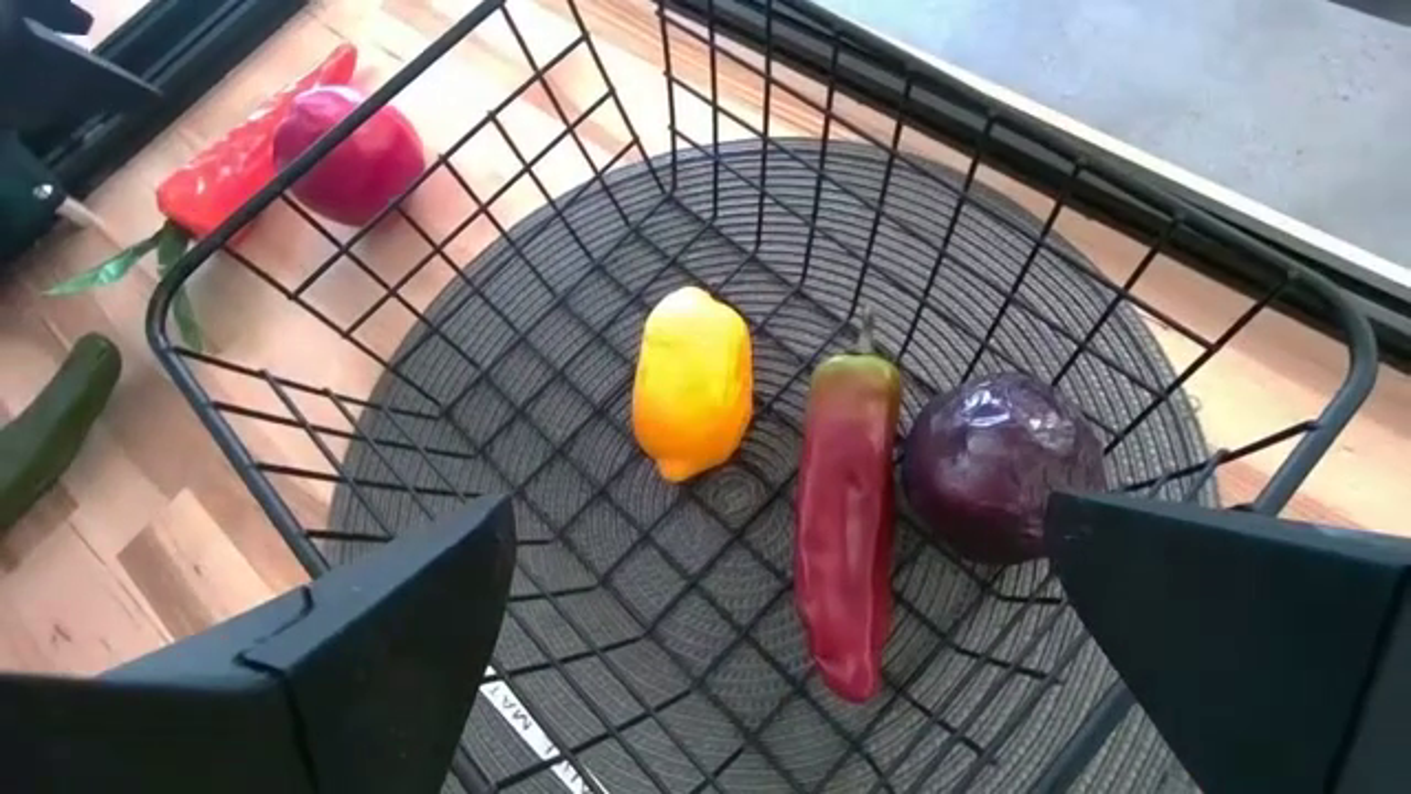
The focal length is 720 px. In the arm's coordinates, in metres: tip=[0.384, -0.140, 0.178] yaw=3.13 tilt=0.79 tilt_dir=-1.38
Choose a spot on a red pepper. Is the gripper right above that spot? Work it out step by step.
Red pepper: pixel (845, 519)
Going straight down, the gripper lands at: (840, 627)
Gap right in the picture ≈ 0.005 m
Gap up in the picture ≈ 0.037 m
Picture right, in the arm's axes = (cos(yaw), sin(yaw)) = (cos(3.13), sin(3.13)) = (-1.000, 0.012)
Picture up, in the arm's axes = (-sin(yaw), cos(yaw)) = (-0.012, -1.000)
Move = gap right · picture right + gap up · picture up = 0.005 · (-1.000, 0.012) + 0.037 · (-0.012, -1.000) = (-0.005, -0.037) m
New position = tip + move = (0.384, -0.140) + (-0.005, -0.037) = (0.379, -0.177) m
Length of the move = √((-0.005)² + (-0.037)²) = 0.037 m
Lined up (within 0.02 m)? 0.037 ≥ 0.02, so no
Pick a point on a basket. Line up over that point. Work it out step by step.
Basket: pixel (664, 669)
Going straight down, the gripper lands at: (840, 627)
Gap right in the picture ≈ -0.070 m
Gap up in the picture ≈ -0.011 m
Picture right, in the arm's axes = (cos(yaw), sin(yaw)) = (cos(3.13), sin(3.13)) = (-1.000, 0.012)
Picture up, in the arm's axes = (-sin(yaw), cos(yaw)) = (-0.012, -1.000)
Move = gap right · picture right + gap up · picture up = -0.070 · (-1.000, 0.012) + (-0.011) · (-0.012, -1.000) = (0.070, 0.010) m
New position = tip + move = (0.384, -0.140) + (0.070, 0.010) = (0.454, -0.130) m
Length of the move = √(0.070² + 0.010²) = 0.071 m
Lined up before moving (within 0.02 m)? 0.071 ≥ 0.02, so no
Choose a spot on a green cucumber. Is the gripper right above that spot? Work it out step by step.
Green cucumber: pixel (40, 440)
Going straight down, the gripper lands at: (840, 627)
Gap right in the picture ≈ -0.379 m
Gap up in the picture ≈ 0.095 m
Picture right, in the arm's axes = (cos(yaw), sin(yaw)) = (cos(3.13), sin(3.13)) = (-1.000, 0.012)
Picture up, in the arm's axes = (-sin(yaw), cos(yaw)) = (-0.012, -1.000)
Move = gap right · picture right + gap up · picture up = -0.379 · (-1.000, 0.012) + 0.095 · (-0.012, -1.000) = (0.378, -0.100) m
New position = tip + move = (0.384, -0.140) + (0.378, -0.100) = (0.762, -0.240) m
Length of the move = √(0.378² + (-0.100)²) = 0.391 m
Lined up (within 0.02 m)? 0.391 ≥ 0.02, so no
